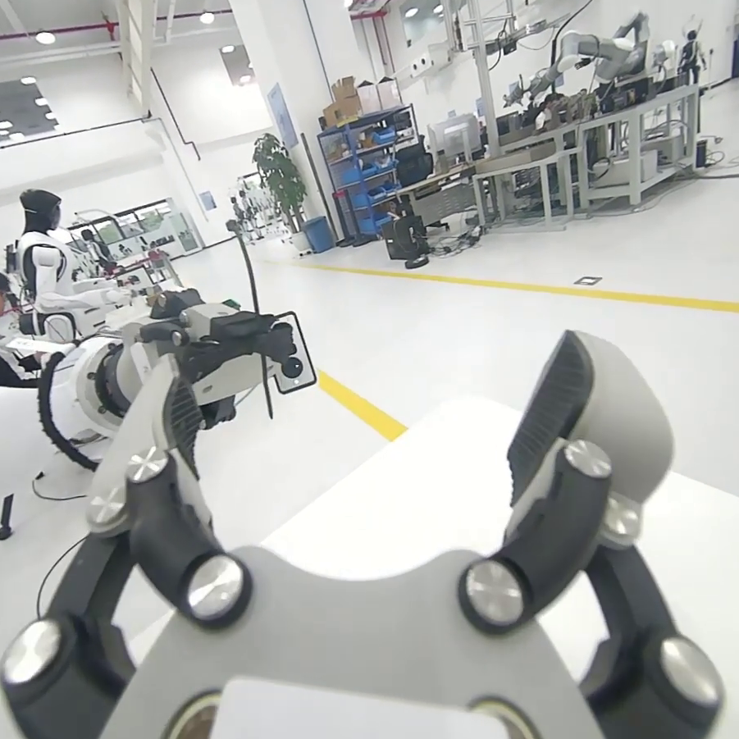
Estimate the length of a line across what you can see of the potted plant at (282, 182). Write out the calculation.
True span ≈ 128.7 cm
Endpoints: (260, 138), (303, 221)
Apparent span = √((303 − 260)² + (221 − 138)²) = 93 px
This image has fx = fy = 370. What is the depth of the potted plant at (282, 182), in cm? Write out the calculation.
Distance from the camera = focal length × true span ÷ apparent span = 370 × 128.7 ÷ 93 = 512.0 cm
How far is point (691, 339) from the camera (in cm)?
154.6
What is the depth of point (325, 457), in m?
1.593
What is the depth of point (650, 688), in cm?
5.2
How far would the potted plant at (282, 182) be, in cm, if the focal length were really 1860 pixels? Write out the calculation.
Distance from the camera = focal length × true span ÷ apparent span = 1860 × 128.7 ÷ 93 = 2574.0 cm
